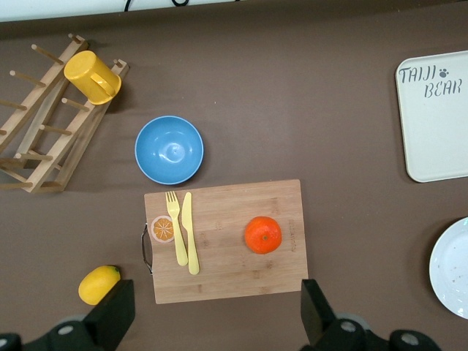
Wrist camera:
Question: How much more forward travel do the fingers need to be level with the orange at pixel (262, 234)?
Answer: 372 mm.

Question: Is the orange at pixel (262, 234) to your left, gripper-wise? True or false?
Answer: False.

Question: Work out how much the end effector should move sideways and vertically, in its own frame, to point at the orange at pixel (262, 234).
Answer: Right 59 mm / down 77 mm.

